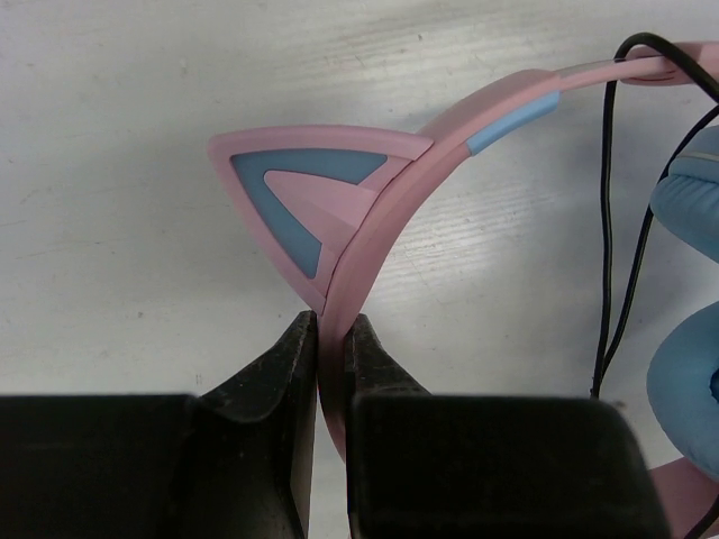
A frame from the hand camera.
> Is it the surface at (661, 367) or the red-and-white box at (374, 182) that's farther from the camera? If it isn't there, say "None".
None
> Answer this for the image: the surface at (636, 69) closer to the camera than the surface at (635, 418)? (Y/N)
Y.
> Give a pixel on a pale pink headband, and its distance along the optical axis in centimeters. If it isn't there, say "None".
(449, 135), 10.1 cm
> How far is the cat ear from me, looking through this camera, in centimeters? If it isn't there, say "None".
10.9
